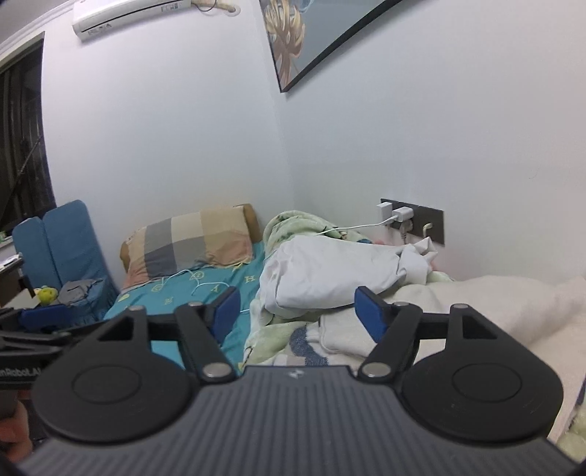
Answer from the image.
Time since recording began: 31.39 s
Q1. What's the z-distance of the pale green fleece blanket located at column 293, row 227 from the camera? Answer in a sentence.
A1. The image puts the pale green fleece blanket located at column 293, row 227 at a depth of 0.80 m.

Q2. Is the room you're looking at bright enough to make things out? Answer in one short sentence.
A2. Yes, the room is evenly and brightly lit.

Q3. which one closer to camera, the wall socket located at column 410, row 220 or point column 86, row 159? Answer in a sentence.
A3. Of the wall socket located at column 410, row 220 and point column 86, row 159, the one in front from the camera's view is the wall socket located at column 410, row 220.

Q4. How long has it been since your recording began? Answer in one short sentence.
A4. It has been 31.39 s since the recording began.

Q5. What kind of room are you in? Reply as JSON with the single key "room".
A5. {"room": "bedroom"}

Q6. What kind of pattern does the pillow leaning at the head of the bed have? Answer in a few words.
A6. Large blocks of colour

